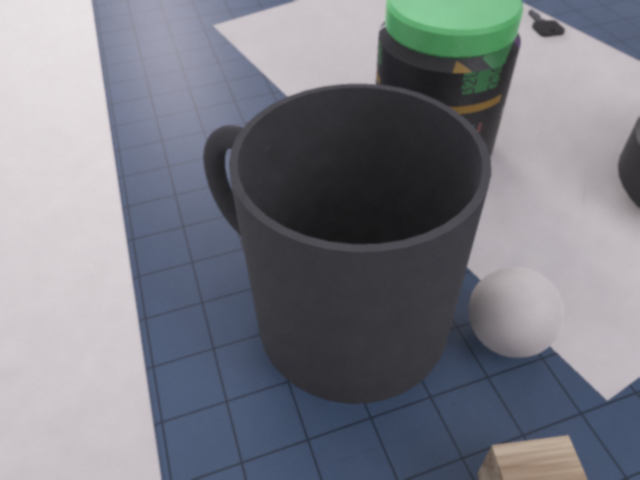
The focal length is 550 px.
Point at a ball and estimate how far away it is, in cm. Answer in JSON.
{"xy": [516, 312], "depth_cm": 22.6}
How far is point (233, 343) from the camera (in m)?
0.261
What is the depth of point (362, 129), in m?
0.240
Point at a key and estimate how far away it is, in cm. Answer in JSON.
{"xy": [545, 26], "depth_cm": 45.3}
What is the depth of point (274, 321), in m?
0.217
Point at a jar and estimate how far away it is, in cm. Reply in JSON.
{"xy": [453, 55], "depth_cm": 27.1}
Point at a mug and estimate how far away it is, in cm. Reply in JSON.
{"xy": [353, 194], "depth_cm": 26.8}
